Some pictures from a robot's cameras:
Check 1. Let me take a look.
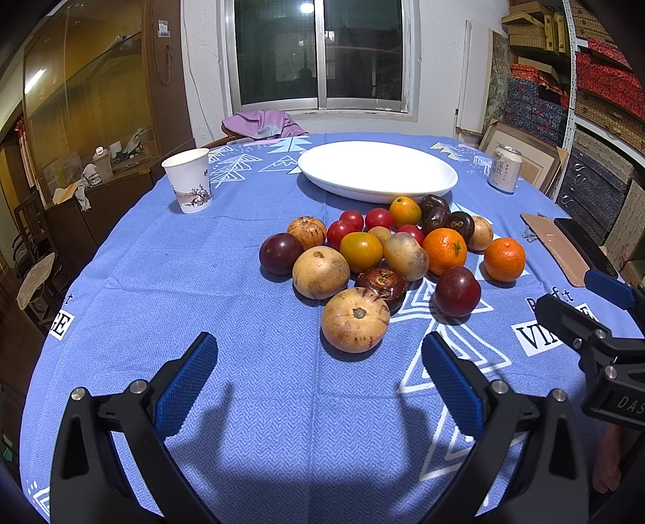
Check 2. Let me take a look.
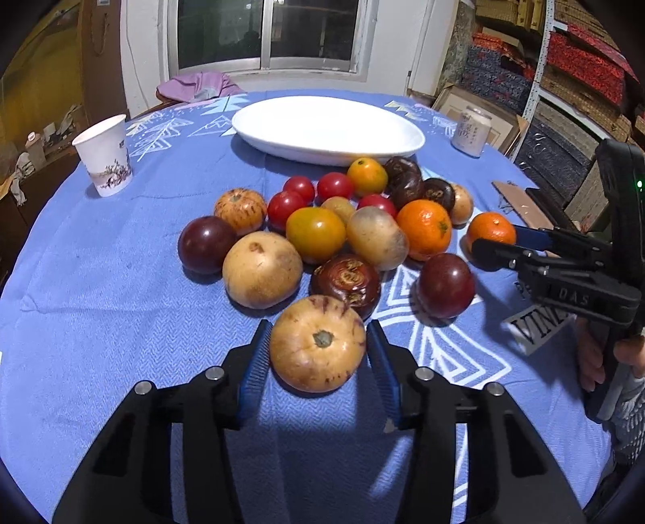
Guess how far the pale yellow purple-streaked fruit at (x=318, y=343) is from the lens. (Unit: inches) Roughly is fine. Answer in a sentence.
The camera is separated from the pale yellow purple-streaked fruit at (x=318, y=343) by 4 inches.
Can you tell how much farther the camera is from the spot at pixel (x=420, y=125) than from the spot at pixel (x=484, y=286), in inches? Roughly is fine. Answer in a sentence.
Behind the spot at pixel (x=484, y=286), at a greater camera distance, sits the spot at pixel (x=420, y=125), by 10 inches.
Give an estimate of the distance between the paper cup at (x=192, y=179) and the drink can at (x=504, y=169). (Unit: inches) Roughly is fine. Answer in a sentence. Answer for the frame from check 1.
The paper cup at (x=192, y=179) and the drink can at (x=504, y=169) are 21 inches apart.
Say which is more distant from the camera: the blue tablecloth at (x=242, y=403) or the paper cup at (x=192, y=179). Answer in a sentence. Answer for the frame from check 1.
Of the blue tablecloth at (x=242, y=403) and the paper cup at (x=192, y=179), the camera is farther from the paper cup.
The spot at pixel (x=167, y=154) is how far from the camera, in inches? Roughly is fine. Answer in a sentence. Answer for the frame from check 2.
From the lens, the spot at pixel (x=167, y=154) is about 11 inches away.
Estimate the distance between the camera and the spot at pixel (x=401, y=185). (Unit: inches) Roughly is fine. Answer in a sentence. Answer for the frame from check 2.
Looking through the camera, the spot at pixel (x=401, y=185) is about 7 inches away.
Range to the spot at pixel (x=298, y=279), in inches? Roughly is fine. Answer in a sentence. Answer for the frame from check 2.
The distance from the camera to the spot at pixel (x=298, y=279) is 5 inches.
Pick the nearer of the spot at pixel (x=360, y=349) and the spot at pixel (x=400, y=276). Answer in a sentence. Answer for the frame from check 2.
Looking at the spot at pixel (x=360, y=349) and the spot at pixel (x=400, y=276), what sits nearer the lens is the spot at pixel (x=360, y=349).
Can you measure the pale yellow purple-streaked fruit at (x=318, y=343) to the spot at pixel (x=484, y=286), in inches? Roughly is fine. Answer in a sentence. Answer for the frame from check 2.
Measured point to point, the pale yellow purple-streaked fruit at (x=318, y=343) and the spot at pixel (x=484, y=286) are 6 inches apart.
